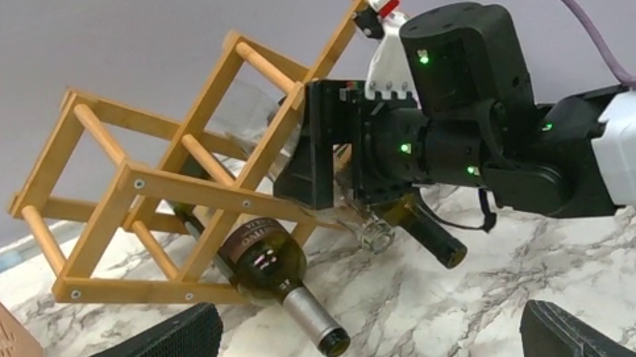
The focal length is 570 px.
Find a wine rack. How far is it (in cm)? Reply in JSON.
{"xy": [146, 185], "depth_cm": 42.0}
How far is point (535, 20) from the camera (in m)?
0.854
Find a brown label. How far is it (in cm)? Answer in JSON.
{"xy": [258, 227], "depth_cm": 53.8}
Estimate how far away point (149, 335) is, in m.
0.116
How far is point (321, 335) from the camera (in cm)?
49.4
